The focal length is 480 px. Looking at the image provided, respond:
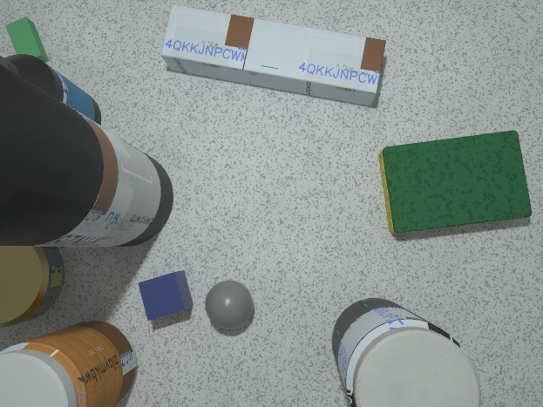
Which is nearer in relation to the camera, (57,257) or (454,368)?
(454,368)

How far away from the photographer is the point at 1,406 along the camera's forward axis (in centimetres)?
29.6

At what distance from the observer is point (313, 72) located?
0.396 m

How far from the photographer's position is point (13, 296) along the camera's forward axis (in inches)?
15.49

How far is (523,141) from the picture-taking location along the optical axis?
41.7 centimetres

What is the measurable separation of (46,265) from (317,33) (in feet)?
0.980

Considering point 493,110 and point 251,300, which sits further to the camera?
point 493,110

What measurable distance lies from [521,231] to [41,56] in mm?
456

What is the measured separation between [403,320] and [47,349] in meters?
0.232

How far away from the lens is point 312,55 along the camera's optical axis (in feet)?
1.305

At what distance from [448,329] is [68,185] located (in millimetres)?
325

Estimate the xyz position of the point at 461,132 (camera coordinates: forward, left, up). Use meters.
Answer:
(0.421, -0.168, 0.062)

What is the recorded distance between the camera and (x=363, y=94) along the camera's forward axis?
40.1 cm

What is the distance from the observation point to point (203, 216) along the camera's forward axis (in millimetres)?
426

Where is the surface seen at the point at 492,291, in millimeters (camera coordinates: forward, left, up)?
(406, -189, -75)

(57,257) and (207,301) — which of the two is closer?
(207,301)

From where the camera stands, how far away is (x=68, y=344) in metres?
0.333
